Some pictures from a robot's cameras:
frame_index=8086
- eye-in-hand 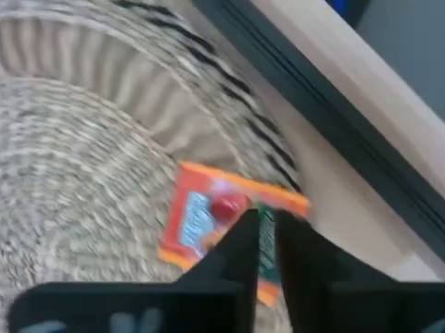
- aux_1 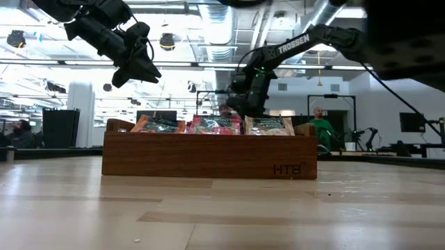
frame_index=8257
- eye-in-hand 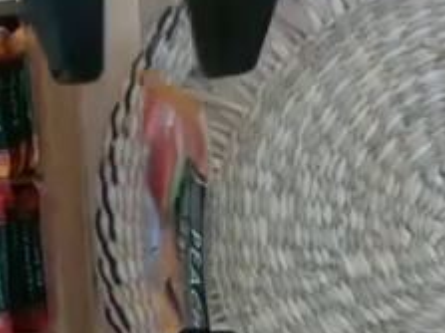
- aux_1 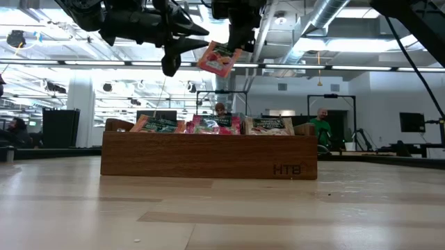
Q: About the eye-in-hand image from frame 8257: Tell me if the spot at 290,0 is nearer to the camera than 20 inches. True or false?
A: True.
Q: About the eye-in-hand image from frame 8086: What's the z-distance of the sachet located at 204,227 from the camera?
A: 6.8 inches.
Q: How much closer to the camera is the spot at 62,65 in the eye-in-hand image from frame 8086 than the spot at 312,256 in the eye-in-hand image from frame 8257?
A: 5.4 inches.
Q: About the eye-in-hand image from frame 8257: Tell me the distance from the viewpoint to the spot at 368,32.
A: 13.3 inches.
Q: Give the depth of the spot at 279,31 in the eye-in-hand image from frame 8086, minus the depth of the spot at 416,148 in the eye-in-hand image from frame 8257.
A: -7.4 inches.
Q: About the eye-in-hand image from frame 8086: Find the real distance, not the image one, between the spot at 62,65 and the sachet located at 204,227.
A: 5.2 inches.
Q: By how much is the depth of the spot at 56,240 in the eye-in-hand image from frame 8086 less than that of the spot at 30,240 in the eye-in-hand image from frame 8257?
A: 3.0 inches.
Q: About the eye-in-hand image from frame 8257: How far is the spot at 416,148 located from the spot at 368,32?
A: 2.4 inches.
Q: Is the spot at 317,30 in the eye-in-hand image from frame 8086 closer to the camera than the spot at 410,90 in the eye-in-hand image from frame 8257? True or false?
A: True.
